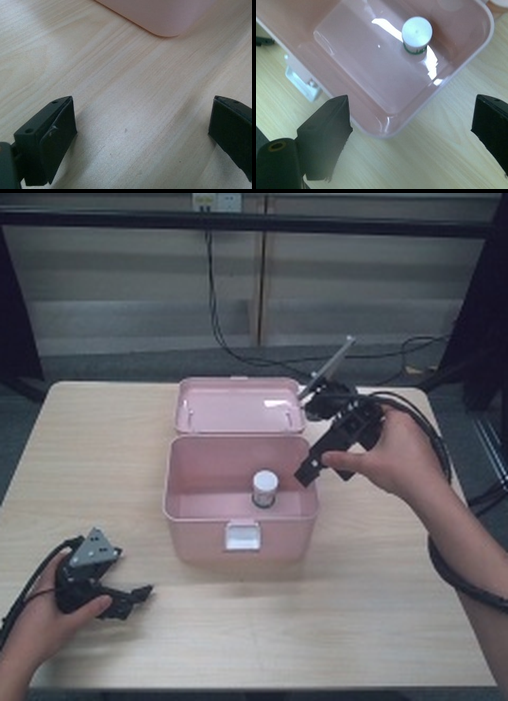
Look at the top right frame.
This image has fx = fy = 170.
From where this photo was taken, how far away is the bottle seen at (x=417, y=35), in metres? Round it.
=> 0.22 metres
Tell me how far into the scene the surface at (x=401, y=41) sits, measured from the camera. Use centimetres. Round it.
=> 28 centimetres
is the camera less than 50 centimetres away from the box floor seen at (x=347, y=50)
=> Yep
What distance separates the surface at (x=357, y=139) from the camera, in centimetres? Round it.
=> 29 centimetres
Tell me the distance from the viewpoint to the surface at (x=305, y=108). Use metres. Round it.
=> 0.31 metres
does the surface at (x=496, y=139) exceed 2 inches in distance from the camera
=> Yep
